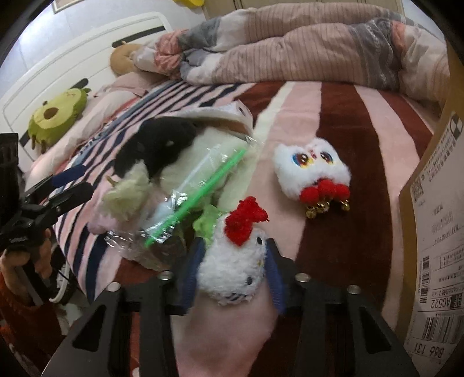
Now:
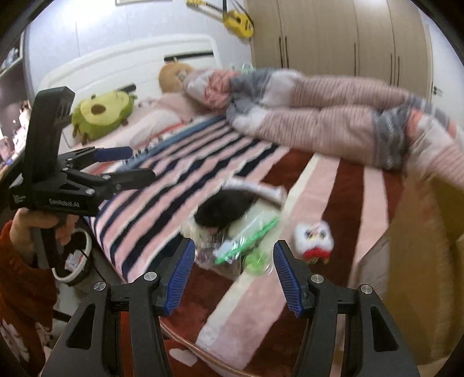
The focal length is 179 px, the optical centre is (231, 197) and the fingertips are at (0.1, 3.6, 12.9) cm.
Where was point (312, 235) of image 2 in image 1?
[307, 160]
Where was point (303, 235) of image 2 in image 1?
[293, 162]
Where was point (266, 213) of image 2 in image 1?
[221, 144]
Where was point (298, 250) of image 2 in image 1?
[288, 189]
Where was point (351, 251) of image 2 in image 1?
[382, 184]
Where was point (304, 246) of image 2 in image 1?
[298, 181]
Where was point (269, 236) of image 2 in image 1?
[235, 181]
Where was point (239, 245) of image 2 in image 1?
[175, 208]
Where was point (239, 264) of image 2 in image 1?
[181, 240]
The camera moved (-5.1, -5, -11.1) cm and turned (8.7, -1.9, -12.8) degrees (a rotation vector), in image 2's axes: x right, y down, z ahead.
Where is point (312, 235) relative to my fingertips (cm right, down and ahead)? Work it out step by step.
In image 1: (307, 160)
Lens distortion: too large to triangulate
Depth by eye ~ 23.3 cm
Right of the camera ~ 11.6 cm
Down from the camera ~ 5.4 cm
Offset = (right, down, depth) - fingertips = (11.6, 5.4, 23.3) - (0.1, 3.6, 12.9) = (11.5, 1.8, 10.4) cm
Between the fingers? no
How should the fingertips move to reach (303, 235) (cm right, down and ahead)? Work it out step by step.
In image 1: (293, 162)
Lens distortion: too large to triangulate
Depth by eye ~ 23.5 cm
Right of the camera ~ 10.3 cm
Down from the camera ~ 5.4 cm
Offset = (right, down, depth) - fingertips = (10.3, 5.4, 23.5) - (0.1, 3.6, 12.9) = (10.2, 1.8, 10.6) cm
Between the fingers? no
